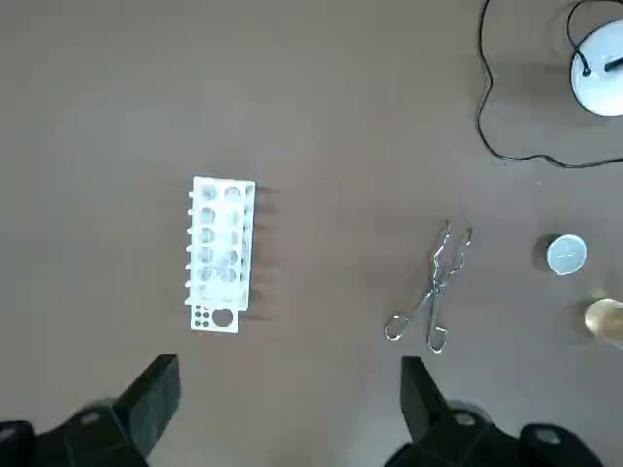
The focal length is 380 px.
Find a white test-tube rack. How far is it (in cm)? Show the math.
Position in the image: (221, 254)
Opposite edges: (215, 330), (224, 179)
Apparent size = sqrt((224 - 215)^2 + (330 - 179)^2) = 151 px
Physical size ≈ 22.3 cm
Distance = focal length * physical size / apparent size = 380 * 22.3 / 151 = 56.1 cm
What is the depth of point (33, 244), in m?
0.633
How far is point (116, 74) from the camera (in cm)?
58.8
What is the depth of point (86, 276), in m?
0.643
